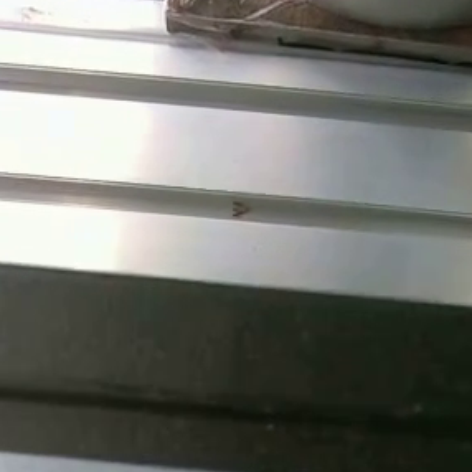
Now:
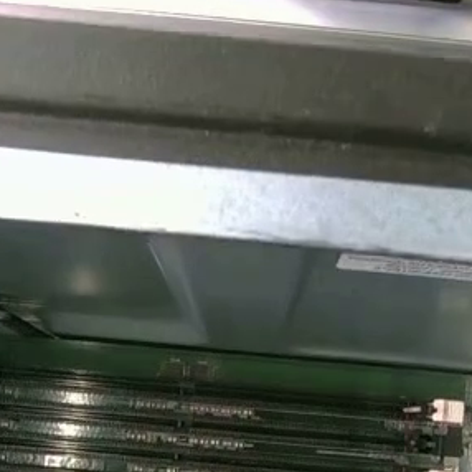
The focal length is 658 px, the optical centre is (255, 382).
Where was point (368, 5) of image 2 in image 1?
[389, 69]
